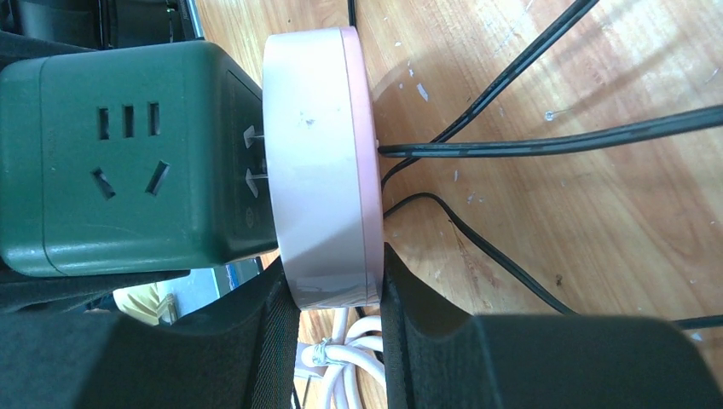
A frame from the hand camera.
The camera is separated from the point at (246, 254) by 10 centimeters.
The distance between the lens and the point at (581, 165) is 11 centimeters.
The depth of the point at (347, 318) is 20 centimeters.
